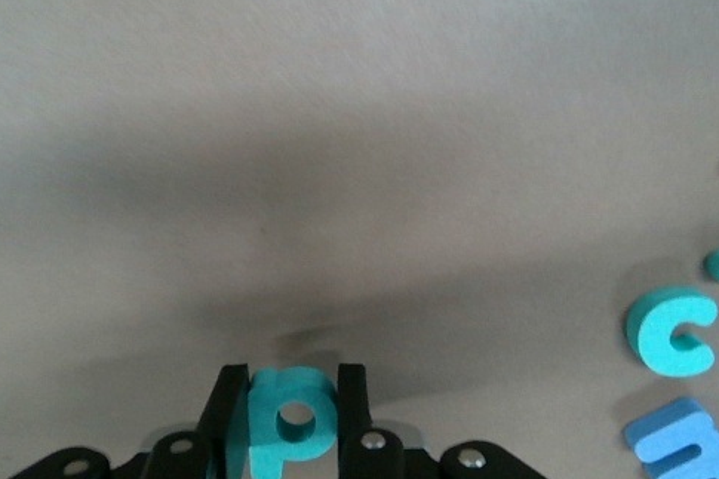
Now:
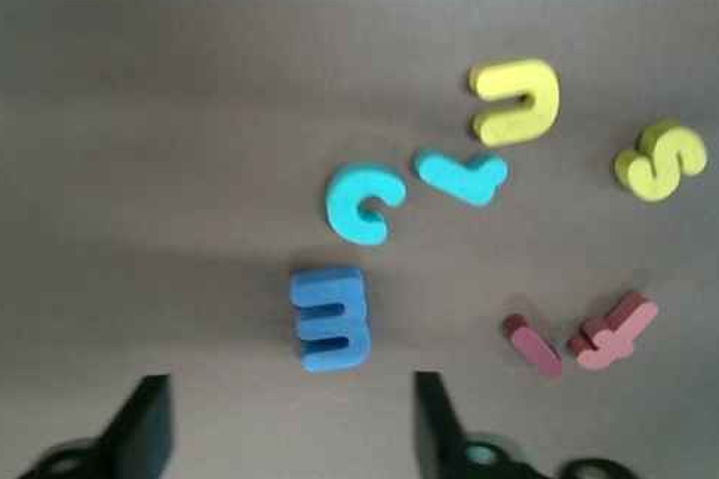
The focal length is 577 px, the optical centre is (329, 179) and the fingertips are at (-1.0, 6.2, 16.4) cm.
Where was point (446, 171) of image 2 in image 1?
out of view
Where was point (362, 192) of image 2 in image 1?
[670, 323]
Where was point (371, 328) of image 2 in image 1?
out of view
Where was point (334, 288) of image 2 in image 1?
[679, 430]
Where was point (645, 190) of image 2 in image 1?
out of view
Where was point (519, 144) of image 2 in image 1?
out of view
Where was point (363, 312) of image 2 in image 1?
out of view
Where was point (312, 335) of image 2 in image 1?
out of view
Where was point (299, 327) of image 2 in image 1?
out of view
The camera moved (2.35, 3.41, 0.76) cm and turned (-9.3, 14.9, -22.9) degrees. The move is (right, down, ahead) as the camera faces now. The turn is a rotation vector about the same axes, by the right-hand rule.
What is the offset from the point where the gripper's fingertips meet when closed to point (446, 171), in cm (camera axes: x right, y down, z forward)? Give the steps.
In image 1: out of view, so can't triangulate
Depth by eye: about 17.4 cm
Right of the camera = (x - centre x) * depth / focal length = (446 - 329) * 17.4 / 577 = 3.5 cm
Down from the camera = (y - centre y) * depth / focal length = (171 - 179) * 17.4 / 577 = -0.2 cm
Offset = (right, down, depth) - fingertips = (3.5, -0.2, 17.4) - (-1.0, 6.2, 16.4) = (4.5, -6.4, 1.0) cm
Between the fingers? no
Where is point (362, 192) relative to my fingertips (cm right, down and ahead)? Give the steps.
In image 1: (670, 323)
Lens distortion: small
With the camera's turn undone = (670, 323) rotated by (9.3, -14.9, 22.9) degrees = (433, 297)
Shift in y = 297 - 192 = 105 px
Pixels from centre = 297 - 179 = 118 px
Depth = (focal length * move down - pixels from centre * move ahead) / shift = (577 * 3.41 - 118 * 0.76) / 105 = (1967.57 - 89.68) / 105 = 1877.89 / 105 = 17.9 cm
Right of the camera = (x - centre x) * depth / focal length = (362 - 329) * 17.9 / 577 = 1.0 cm
Down from the camera = (y - centre y) * depth / focal length = (192 - 179) * 17.9 / 577 = 0.4 cm
Offset = (right, down, depth) - fingertips = (1.0, 0.4, 17.9) - (-1.0, 6.2, 16.4) = (2.0, -5.8, 1.5) cm
Between the fingers? no
